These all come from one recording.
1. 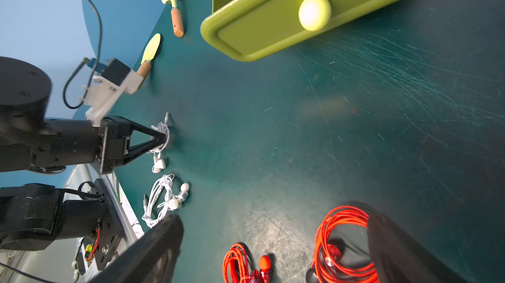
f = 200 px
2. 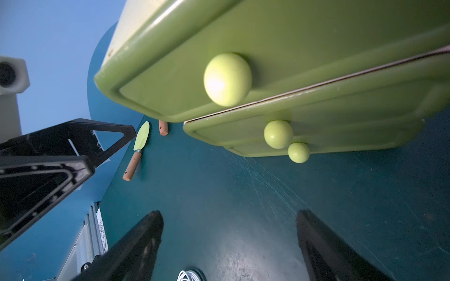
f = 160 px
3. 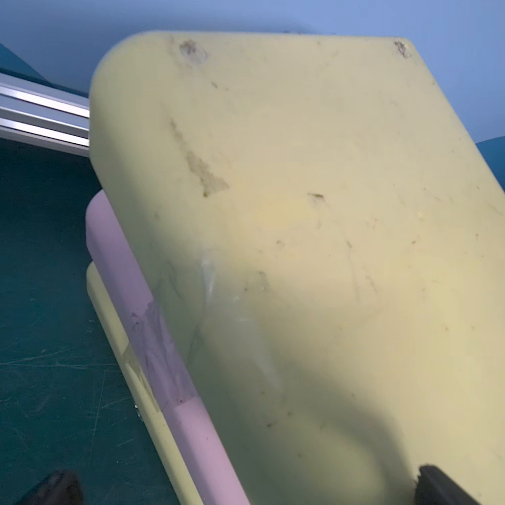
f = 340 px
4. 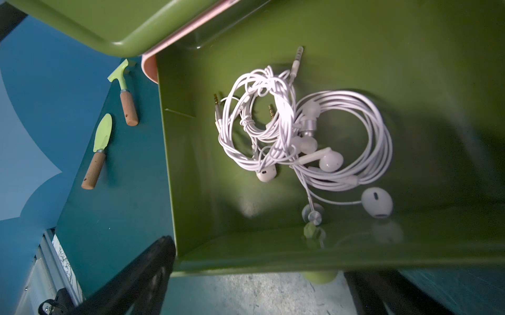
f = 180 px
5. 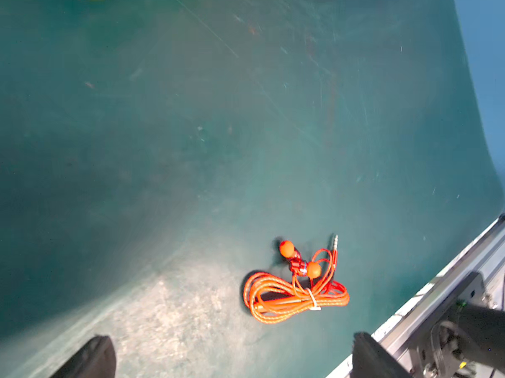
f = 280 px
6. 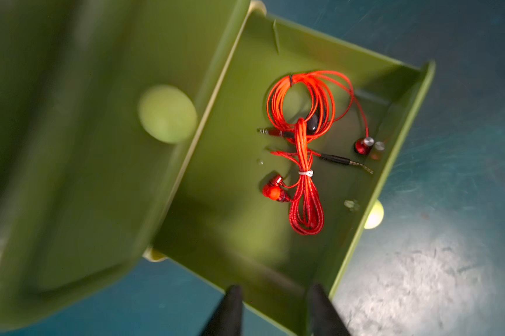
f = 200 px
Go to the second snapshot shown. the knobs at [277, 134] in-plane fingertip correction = right 4 centimetres, then up 3 centimetres
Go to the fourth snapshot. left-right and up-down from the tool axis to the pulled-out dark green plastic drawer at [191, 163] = left 6 centimetres, then up 1 centimetre
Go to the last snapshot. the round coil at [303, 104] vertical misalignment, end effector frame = up 6 centimetres
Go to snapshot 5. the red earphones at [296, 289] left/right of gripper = right
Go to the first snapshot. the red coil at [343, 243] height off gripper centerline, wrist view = down 9 centimetres
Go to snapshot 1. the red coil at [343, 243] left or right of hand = right
